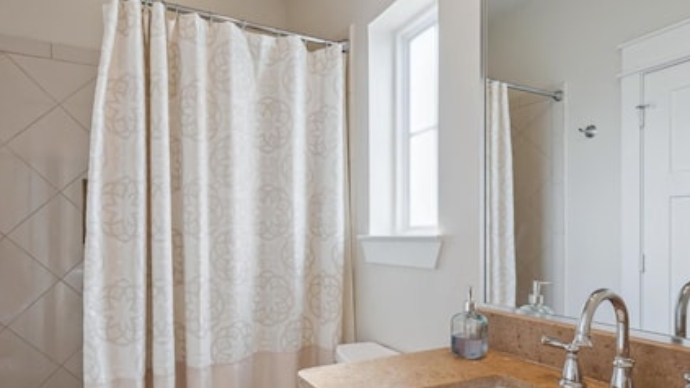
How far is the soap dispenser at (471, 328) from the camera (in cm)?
104.2
